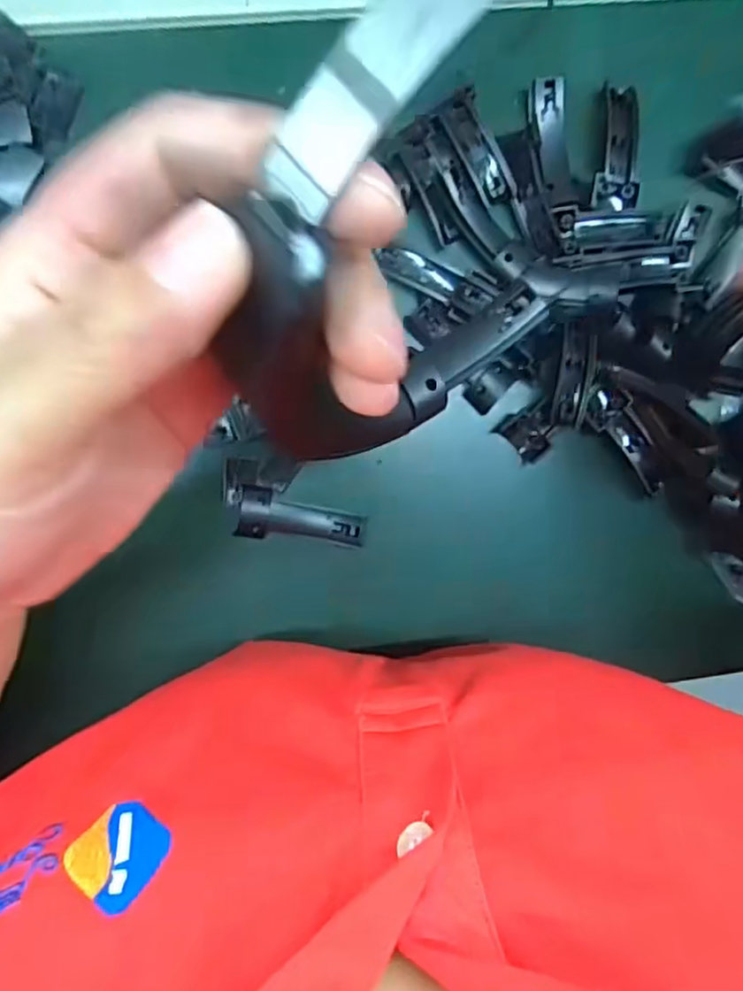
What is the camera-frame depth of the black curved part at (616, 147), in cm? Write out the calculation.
Edge pixels: (626, 86), (613, 211)
Real span parallel to the image plane ≈ 6.1 cm
Span in the image = √((626 - 613)² + (211 - 86)²) = 126 px
Focal length ≈ 690 px
Depth = focal length · real span / span in the image = 690 · 6.1 / 126 = 33.4 cm
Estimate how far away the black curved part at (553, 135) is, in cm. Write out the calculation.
Edge pixels: (540, 78), (555, 210)
Real span parallel to the image plane ≈ 6.4 cm
Span in the image = √((555 - 540)² + (210 - 78)²) = 133 px
Depth = focal length · real span / span in the image = 690 · 6.4 / 133 = 33.2 cm
